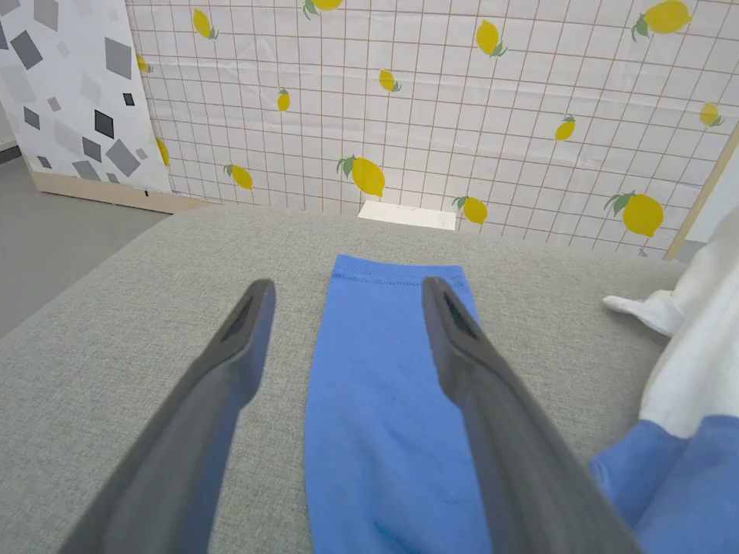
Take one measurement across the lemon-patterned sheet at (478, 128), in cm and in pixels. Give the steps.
Actual span ≈ 125.9 cm
Endpoints: (154, 128), (733, 128)
Apparent span = 733 - 154 = 579 px
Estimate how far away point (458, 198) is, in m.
0.88
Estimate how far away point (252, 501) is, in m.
0.17
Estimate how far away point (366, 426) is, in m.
0.20
